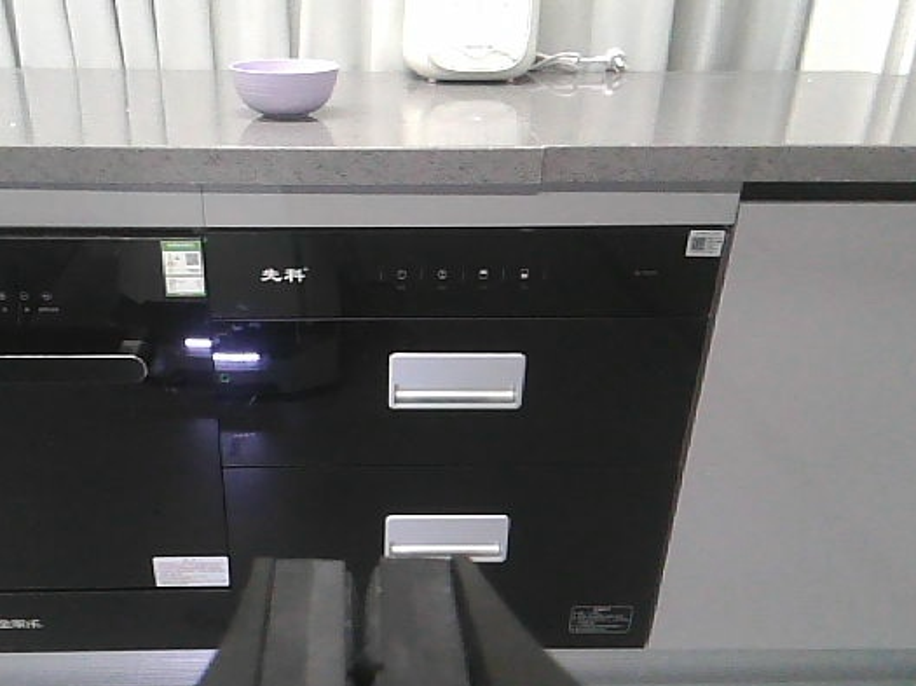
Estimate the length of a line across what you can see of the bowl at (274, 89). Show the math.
Physical size ≈ 11.4 cm
Endpoints: (236, 89), (332, 89)
Apparent size = 332 - 236 = 96 px
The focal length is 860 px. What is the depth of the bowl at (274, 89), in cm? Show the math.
Depth = focal length × physical size / apparent size = 860 × 11.4 / 96 = 102.1 cm
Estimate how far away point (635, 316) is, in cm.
101.4
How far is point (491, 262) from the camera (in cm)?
98.0
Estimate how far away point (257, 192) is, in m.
0.937
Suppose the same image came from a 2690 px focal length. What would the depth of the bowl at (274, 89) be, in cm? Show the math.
Depth = focal length × physical size / apparent size = 2690 × 11.4 / 96 = 319.4 cm
